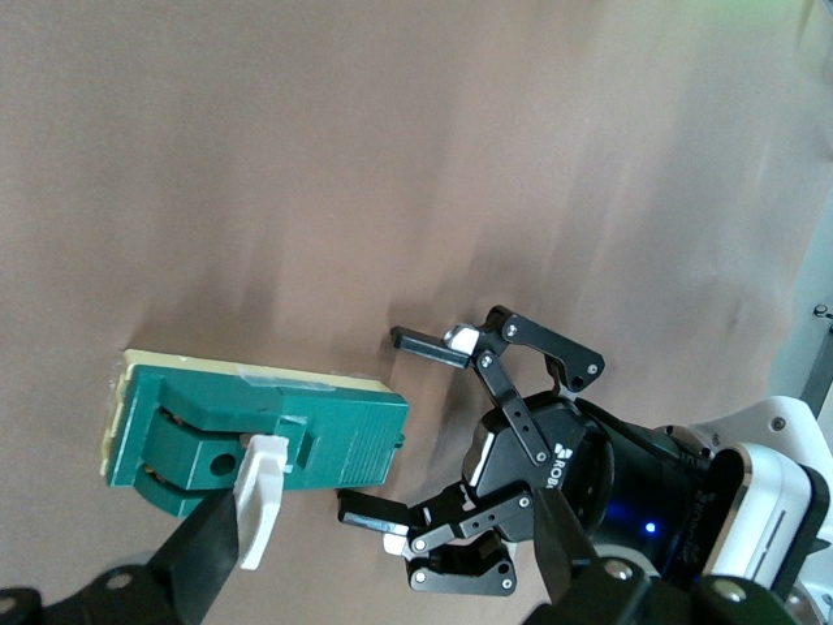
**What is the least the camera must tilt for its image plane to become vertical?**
roughly 51°

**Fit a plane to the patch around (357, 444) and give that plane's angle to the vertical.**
roughly 87°

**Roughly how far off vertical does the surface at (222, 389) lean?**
roughly 4°

